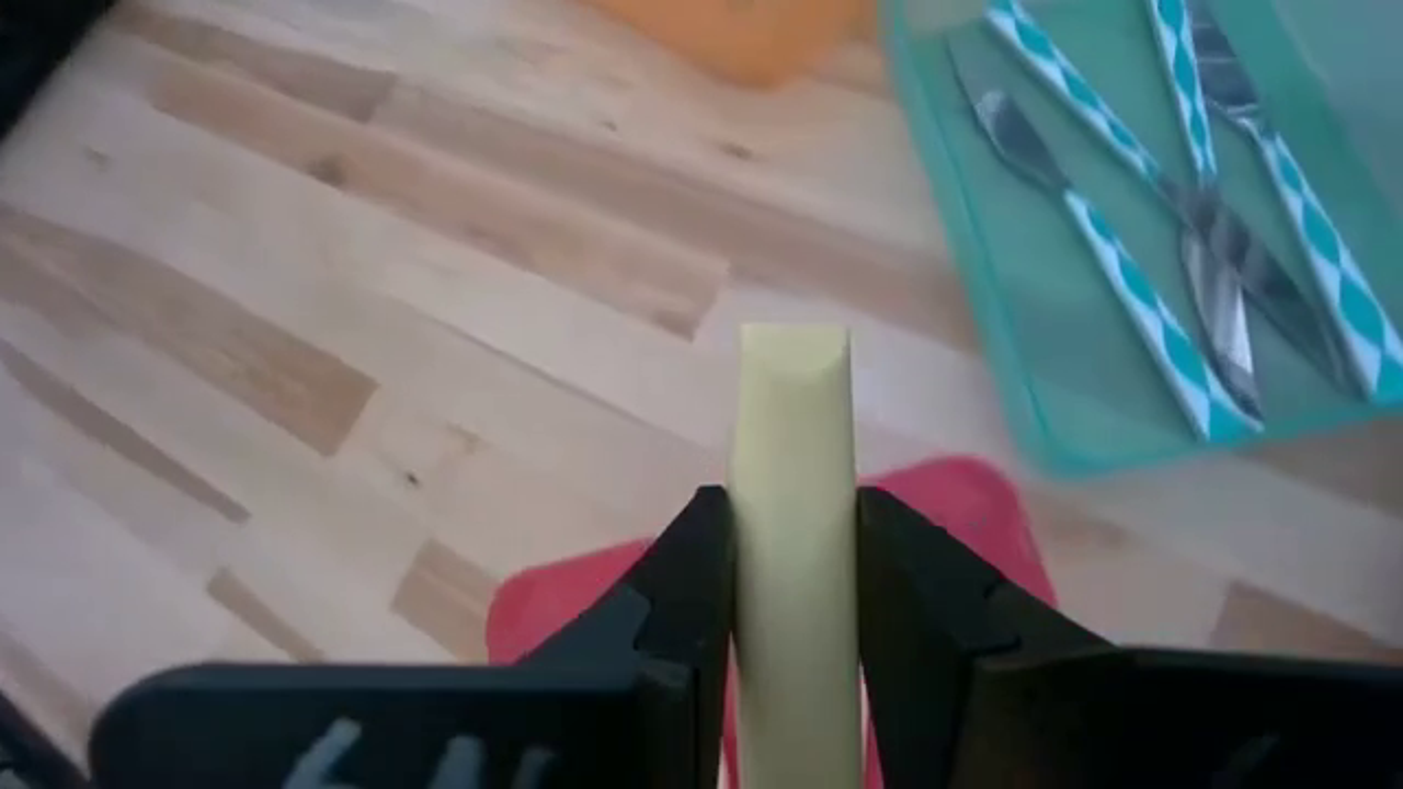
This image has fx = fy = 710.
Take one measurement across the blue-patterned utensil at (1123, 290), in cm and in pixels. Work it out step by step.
True span ≈ 21.5 cm
Edge pixels: (954, 67), (1235, 437)
Span in pixels = √((1235 − 954)² + (437 − 67)²) = 465 px
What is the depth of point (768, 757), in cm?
9.4
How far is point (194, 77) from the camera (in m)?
0.489
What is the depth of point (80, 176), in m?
0.484
